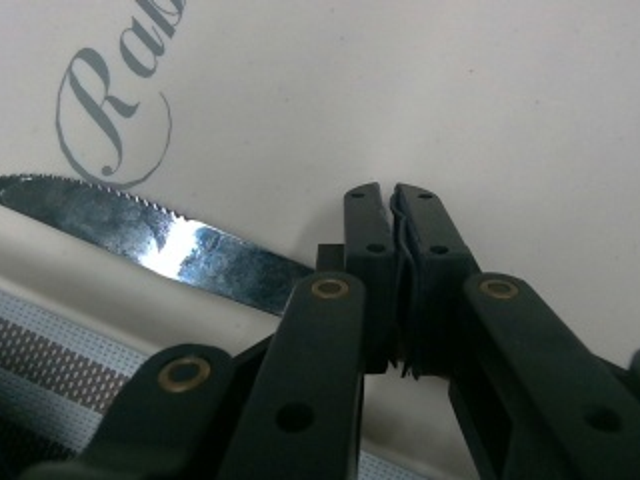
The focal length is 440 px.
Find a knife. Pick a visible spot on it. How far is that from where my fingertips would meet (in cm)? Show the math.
Where the fingertips would meet: at (396, 247), depth ≈ 11.2 cm
Knife: at (179, 247), depth ≈ 10.9 cm
Ahead = object depth - fingertip depth = 10.9 - 11.2 = -0.3 cm
Right of the fingertips ≈ -5.5 cm
Down from the fingertips ≈ 0.0 cm
Straight-line distance = √(ahead² + right² + down²) = √((-0.3)² + (-5.5)² + 0.0²) = 5.5 cm
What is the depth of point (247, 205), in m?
0.109
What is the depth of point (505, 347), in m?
0.061
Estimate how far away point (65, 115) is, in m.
0.109
